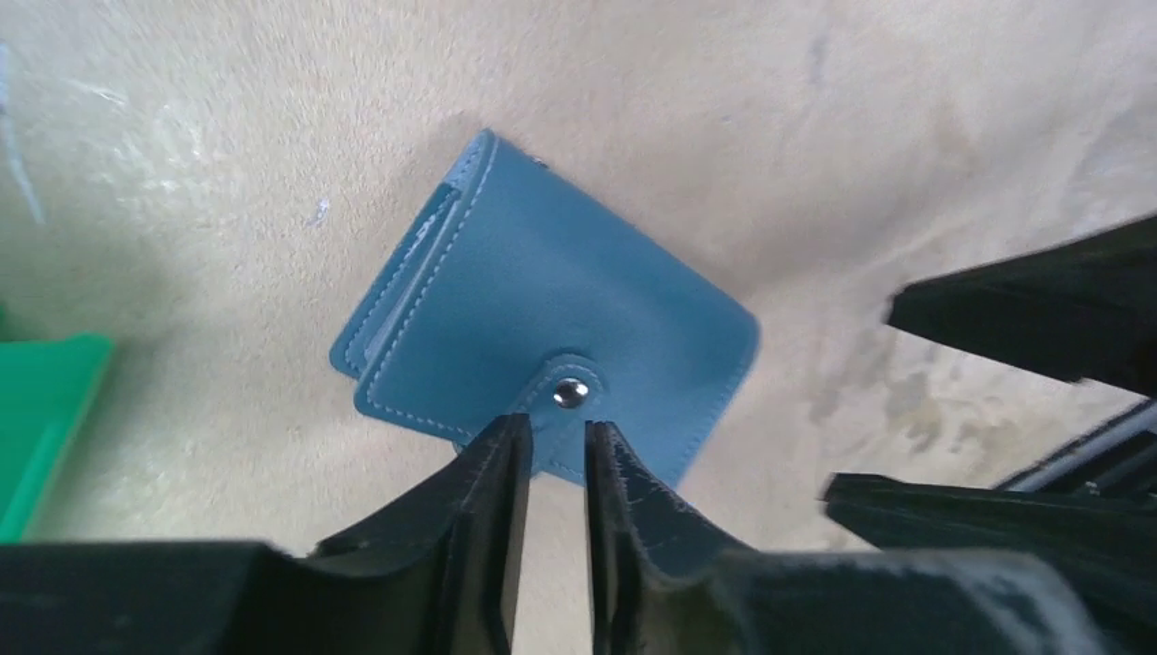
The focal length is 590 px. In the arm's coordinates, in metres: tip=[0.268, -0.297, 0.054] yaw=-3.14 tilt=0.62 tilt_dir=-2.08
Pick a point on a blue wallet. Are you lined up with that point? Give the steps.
Blue wallet: at (532, 314)
Going straight down, the gripper lands at: (541, 406)
Gap right in the image: about -0.002 m
Gap up in the image: about 0.025 m
Image right, in the arm's axes = (cos(yaw), sin(yaw)) = (cos(-3.14), sin(-3.14)) = (-1.000, -0.002)
Image up, in the arm's axes = (-sin(yaw), cos(yaw)) = (0.002, -1.000)
Move = gap right * image right + gap up * image up = -0.002 * (-1.000, -0.002) + 0.025 * (0.002, -1.000) = (0.002, -0.025) m
New position = tip + move = (0.268, -0.297) + (0.002, -0.025) = (0.270, -0.322) m
Length of the move = sqrt(0.002^2 + (-0.025)^2) = 0.025 m
Lined up (within 0.02 m)? 0.025 >= 0.02, so no
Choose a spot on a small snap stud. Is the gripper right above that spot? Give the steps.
Small snap stud: at (572, 389)
Going straight down, the gripper lands at: (541, 406)
Gap right in the image: about 0.009 m
Gap up in the image: about 0.004 m
Image right, in the arm's axes = (cos(yaw), sin(yaw)) = (cos(-3.14), sin(-3.14)) = (-1.000, -0.002)
Image up, in the arm's axes = (-sin(yaw), cos(yaw)) = (0.002, -1.000)
Move = gap right * image right + gap up * image up = 0.009 * (-1.000, -0.002) + 0.004 * (0.002, -1.000) = (-0.009, -0.004) m
New position = tip + move = (0.268, -0.297) + (-0.009, -0.004) = (0.259, -0.301) m
Length of the move = sqrt((-0.009)^2 + (-0.004)^2) = 0.010 m
Lined up (within 0.02 m)? 0.010 < 0.02, so yes
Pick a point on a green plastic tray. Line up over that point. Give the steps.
Green plastic tray: at (49, 369)
Going straight down, the gripper lands at: (541, 406)
Gap right in the image: about -0.098 m
Gap up in the image: about 0.027 m
Image right, in the arm's axes = (cos(yaw), sin(yaw)) = (cos(-3.14), sin(-3.14)) = (-1.000, -0.002)
Image up, in the arm's axes = (-sin(yaw), cos(yaw)) = (0.002, -1.000)
Move = gap right * image right + gap up * image up = -0.098 * (-1.000, -0.002) + 0.027 * (0.002, -1.000) = (0.098, -0.027) m
New position = tip + move = (0.268, -0.297) + (0.098, -0.027) = (0.366, -0.324) m
Length of the move = sqrt(0.098^2 + (-0.027)^2) = 0.102 m
Already lined up (within 0.02 m)? 0.102 >= 0.02, so no
